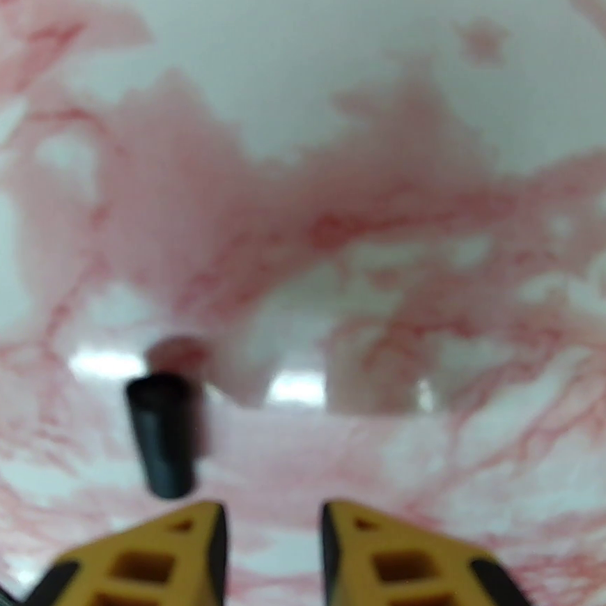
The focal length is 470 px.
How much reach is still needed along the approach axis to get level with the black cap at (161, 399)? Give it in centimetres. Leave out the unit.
2.0

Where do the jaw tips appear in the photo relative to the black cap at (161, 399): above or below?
below

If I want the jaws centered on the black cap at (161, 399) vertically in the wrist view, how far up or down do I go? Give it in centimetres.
up 1.9

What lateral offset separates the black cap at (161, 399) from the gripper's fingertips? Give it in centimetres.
left 2.7

